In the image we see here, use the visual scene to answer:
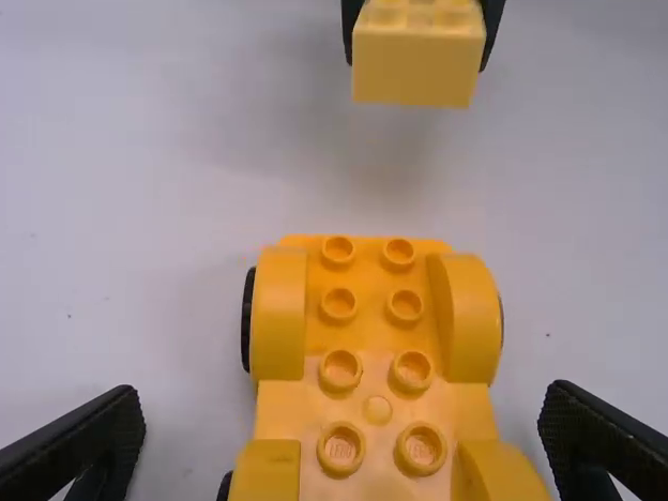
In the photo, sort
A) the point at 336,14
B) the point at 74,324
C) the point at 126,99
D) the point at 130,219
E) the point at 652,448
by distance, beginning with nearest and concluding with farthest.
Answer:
the point at 652,448, the point at 74,324, the point at 130,219, the point at 126,99, the point at 336,14

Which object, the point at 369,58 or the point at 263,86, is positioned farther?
the point at 263,86

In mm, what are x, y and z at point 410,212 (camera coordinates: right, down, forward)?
(28, -14, 154)

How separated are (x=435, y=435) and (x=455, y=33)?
0.092m

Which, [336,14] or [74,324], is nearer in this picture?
[74,324]

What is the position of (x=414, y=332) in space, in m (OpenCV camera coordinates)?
(0.019, 0.020, 0.100)

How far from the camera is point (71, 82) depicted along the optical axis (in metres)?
0.187

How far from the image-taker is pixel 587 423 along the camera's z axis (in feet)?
0.251

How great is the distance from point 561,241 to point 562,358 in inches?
1.88

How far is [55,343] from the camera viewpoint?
0.114 m

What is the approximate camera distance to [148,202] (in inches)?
5.80

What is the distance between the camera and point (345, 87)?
201mm

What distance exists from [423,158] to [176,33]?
0.149 meters

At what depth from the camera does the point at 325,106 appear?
190 mm

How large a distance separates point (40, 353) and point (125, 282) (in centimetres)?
2.8

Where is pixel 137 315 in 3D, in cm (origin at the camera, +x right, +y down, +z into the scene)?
(-5.7, 1.9, 12.1)

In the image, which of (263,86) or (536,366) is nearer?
(536,366)

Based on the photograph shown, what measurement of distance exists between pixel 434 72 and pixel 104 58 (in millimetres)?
172

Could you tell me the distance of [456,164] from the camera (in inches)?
6.79

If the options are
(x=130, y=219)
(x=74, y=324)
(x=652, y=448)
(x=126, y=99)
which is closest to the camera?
(x=652, y=448)

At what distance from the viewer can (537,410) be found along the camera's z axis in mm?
112

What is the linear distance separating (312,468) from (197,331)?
0.182 ft

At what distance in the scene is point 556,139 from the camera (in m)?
0.188
